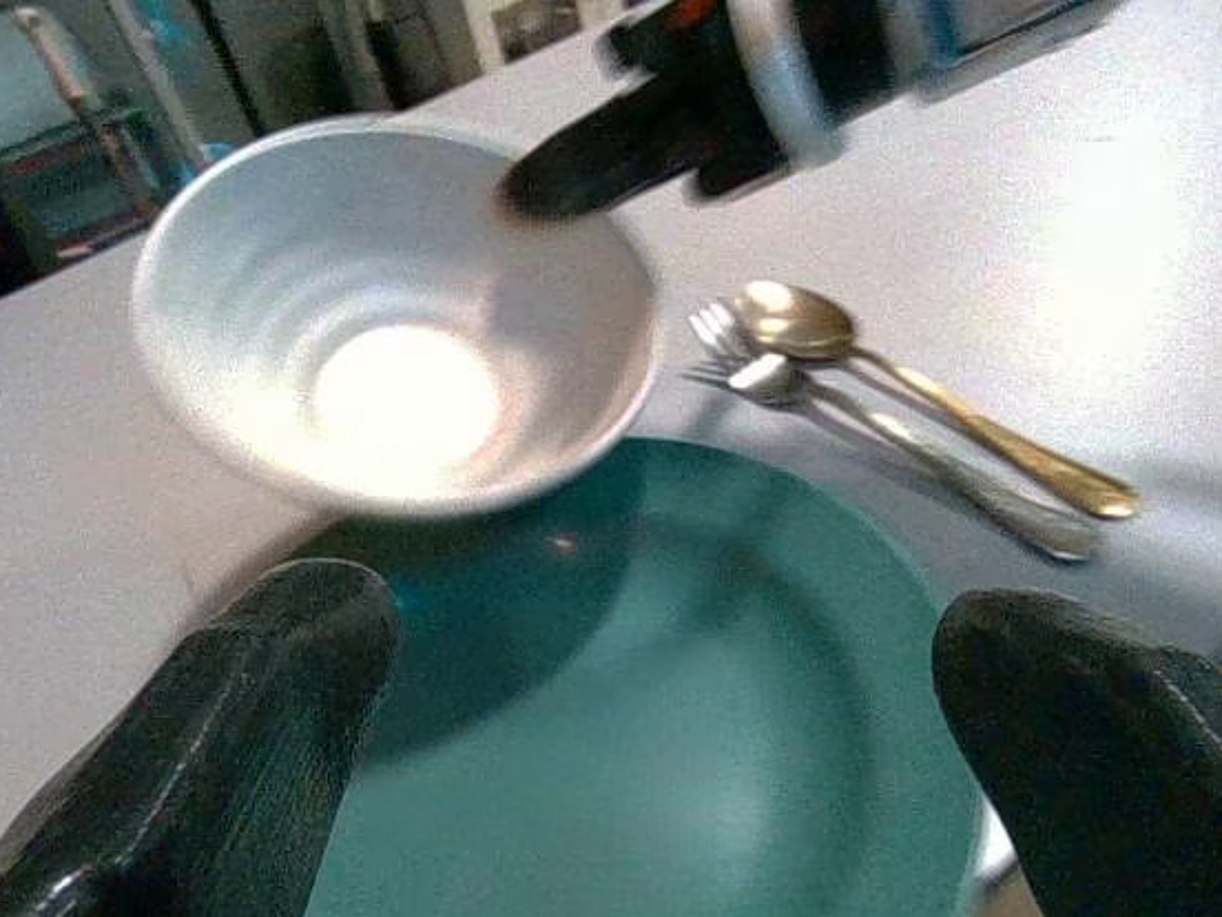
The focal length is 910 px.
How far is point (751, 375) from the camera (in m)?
0.352
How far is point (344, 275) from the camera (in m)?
0.312
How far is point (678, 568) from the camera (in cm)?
27.9
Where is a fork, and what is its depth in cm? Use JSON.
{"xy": [764, 377], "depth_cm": 34.9}
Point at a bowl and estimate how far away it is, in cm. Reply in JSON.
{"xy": [390, 348], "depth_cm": 31.9}
